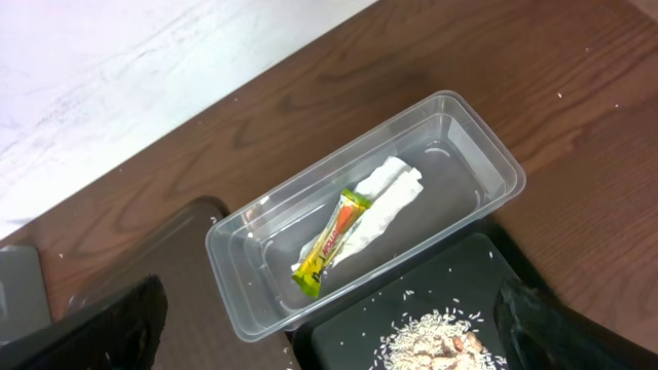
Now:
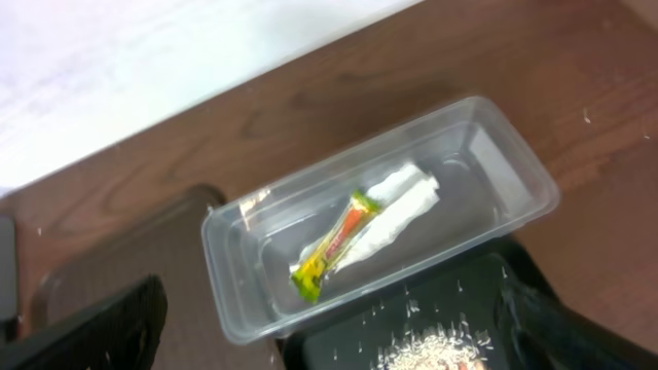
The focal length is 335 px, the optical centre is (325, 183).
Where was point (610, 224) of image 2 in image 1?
[585, 194]
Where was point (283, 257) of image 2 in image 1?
[286, 255]
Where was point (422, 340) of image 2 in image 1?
[418, 320]
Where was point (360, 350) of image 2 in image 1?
[363, 334]
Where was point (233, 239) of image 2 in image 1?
[237, 246]
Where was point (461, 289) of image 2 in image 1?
[450, 269]
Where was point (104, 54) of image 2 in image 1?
[95, 87]
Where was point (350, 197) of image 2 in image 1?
[340, 195]
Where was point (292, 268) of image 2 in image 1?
[293, 267]
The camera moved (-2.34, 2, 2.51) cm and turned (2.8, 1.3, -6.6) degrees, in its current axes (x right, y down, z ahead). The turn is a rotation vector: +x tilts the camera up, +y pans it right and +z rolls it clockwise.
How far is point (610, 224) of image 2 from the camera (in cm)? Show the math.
Same point in image 1: (585, 194)
Lens distortion: small
With the camera's turn undone = (585, 194) rotated by (-2.8, -1.3, 6.6) degrees = (570, 239)
Disparity in x = 570 - 610 = -40 px
Pixels from centre = 570 - 325 = 245 px
Depth = (focal length * move right - pixels from centre * move ahead) / disparity = (335 * (-2.34) - 245 * 2.51) / (-40) = (-783.9 - 614.95) / (-40) = -1398.85 / (-40) = 35.0 cm
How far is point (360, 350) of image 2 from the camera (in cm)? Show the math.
Same point in image 1: (363, 334)
Lens distortion: small
With the camera's turn undone = (363, 334) rotated by (-2.8, -1.3, 6.6) degrees = (337, 357)
Disparity in x = 337 - 360 = -23 px
Pixels from centre = 337 - 325 = 12 px
Depth = (focal length * move right - pixels from centre * move ahead) / disparity = (335 * (-2.34) - 12 * 2.51) / (-23) = (-783.9 - 30.12) / (-23) = -814.02 / (-23) = 35.4 cm
